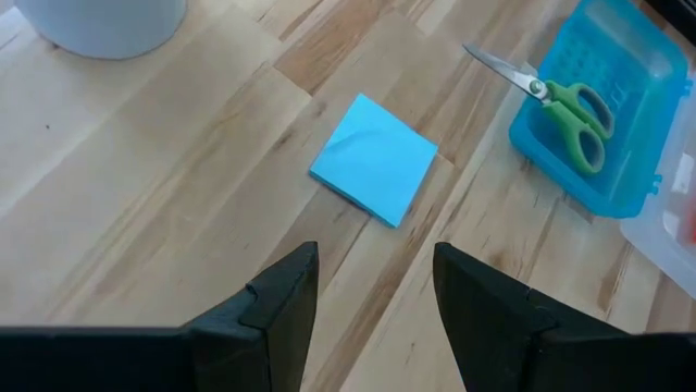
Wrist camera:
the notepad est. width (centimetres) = 7.7
